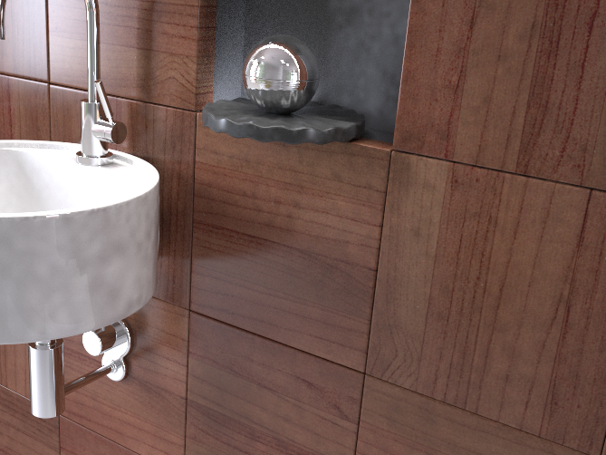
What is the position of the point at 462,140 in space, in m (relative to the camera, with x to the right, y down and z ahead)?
(0.19, -0.10, 0.97)

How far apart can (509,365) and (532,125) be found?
30 cm

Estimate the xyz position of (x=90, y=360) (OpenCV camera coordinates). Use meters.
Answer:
(-0.39, 0.24, 1.44)

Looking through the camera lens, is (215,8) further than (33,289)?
Yes

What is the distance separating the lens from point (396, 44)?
3.65 feet

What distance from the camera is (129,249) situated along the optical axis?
3.44ft

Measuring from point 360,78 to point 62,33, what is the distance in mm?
497

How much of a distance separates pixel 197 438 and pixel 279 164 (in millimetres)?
511

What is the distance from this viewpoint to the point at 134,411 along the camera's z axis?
4.60ft

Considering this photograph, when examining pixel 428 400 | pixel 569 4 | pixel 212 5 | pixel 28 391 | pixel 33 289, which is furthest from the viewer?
pixel 28 391

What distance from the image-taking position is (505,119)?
937 mm

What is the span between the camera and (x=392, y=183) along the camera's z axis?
3.38ft

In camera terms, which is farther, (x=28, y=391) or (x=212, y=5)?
(x=28, y=391)

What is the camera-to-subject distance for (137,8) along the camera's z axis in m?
1.19

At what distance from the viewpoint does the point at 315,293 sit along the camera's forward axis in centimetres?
113

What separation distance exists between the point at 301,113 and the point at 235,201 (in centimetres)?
17

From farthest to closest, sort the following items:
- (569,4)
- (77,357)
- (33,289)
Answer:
(77,357) > (33,289) > (569,4)

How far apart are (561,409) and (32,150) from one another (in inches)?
34.6

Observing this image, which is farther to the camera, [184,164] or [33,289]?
[184,164]

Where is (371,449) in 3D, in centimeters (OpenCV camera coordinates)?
(10, 32, 114)

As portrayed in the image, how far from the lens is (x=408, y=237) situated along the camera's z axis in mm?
1036

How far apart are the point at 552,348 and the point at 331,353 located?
31cm

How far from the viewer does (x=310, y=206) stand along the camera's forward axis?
1.10 metres
